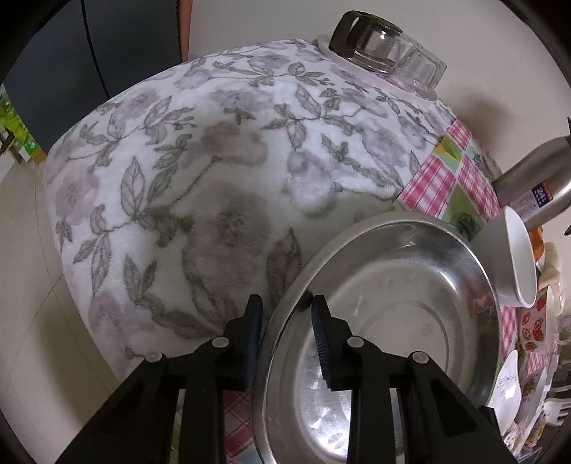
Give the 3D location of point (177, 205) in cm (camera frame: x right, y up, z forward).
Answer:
(-7.8, 2.9, 14.4)

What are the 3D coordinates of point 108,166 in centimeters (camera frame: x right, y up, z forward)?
(-16.2, 7.2, 14.3)

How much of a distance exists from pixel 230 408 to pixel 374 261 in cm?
13.6

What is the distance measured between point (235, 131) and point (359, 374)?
19.7 cm

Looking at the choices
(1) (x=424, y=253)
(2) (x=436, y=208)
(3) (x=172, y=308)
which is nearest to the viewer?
(3) (x=172, y=308)

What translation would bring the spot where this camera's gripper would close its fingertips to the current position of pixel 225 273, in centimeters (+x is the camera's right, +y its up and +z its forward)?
(-3.7, 1.7, 0.5)

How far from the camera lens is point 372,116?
0.729 ft

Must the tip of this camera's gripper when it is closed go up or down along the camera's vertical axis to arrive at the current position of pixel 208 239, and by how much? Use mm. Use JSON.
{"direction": "up", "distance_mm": 39}

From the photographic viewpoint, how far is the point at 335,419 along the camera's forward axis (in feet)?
0.360

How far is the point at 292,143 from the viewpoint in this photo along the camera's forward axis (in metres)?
0.180

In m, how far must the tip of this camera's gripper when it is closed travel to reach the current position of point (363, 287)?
0.056

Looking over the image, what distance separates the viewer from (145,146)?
156mm

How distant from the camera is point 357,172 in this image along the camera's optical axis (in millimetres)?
183

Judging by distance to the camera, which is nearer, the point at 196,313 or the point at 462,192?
the point at 196,313

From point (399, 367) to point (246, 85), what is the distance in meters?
0.283

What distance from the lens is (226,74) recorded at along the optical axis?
20.8cm

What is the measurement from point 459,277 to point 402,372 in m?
0.142

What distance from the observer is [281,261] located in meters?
0.144

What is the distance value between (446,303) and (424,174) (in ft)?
0.472

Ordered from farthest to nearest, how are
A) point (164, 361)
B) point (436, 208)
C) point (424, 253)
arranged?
point (436, 208) → point (424, 253) → point (164, 361)

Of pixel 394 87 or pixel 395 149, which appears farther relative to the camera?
pixel 394 87

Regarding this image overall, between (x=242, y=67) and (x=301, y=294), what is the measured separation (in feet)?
0.968

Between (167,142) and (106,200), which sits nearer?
(106,200)

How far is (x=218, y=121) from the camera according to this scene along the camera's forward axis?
177 mm

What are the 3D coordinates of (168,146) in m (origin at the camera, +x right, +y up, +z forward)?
(-0.102, 0.087, 0.159)

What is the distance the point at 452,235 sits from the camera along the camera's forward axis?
0.453 feet

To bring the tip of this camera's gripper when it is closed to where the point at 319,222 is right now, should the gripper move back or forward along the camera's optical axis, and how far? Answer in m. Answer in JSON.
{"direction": "forward", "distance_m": 0.028}
